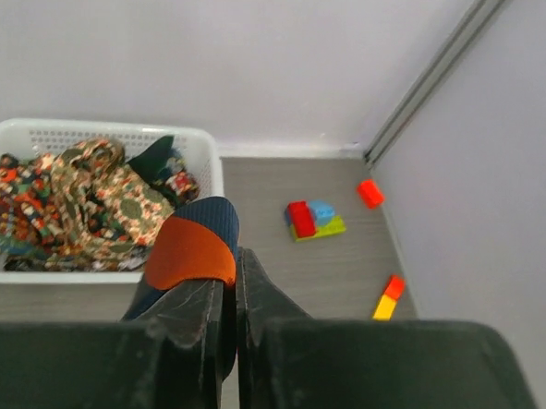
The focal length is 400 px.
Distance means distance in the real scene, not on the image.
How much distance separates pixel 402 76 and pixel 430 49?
62mm

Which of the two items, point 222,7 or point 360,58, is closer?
point 222,7

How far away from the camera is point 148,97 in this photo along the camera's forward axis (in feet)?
2.145

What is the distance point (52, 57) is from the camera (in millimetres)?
555

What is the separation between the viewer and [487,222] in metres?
0.620

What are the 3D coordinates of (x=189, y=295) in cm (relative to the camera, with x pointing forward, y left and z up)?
(9.3, 2.0, -2.2)

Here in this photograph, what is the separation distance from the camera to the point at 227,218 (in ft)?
0.416

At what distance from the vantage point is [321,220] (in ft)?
2.315

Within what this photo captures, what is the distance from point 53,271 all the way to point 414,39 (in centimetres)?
66.2

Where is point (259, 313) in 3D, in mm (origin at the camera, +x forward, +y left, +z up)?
(84, 3, -23)

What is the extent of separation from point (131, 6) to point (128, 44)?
60 mm

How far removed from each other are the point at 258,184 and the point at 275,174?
0.044m

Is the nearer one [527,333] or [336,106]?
[527,333]

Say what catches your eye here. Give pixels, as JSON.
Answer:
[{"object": "orange-and-dark striped tie", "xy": [193, 246]}]

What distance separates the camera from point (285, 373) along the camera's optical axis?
3.2 cm

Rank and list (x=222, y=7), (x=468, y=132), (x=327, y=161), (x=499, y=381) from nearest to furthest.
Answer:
(x=499, y=381) → (x=222, y=7) → (x=468, y=132) → (x=327, y=161)

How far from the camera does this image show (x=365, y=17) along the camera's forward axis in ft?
1.971

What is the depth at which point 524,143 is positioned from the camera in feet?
1.857
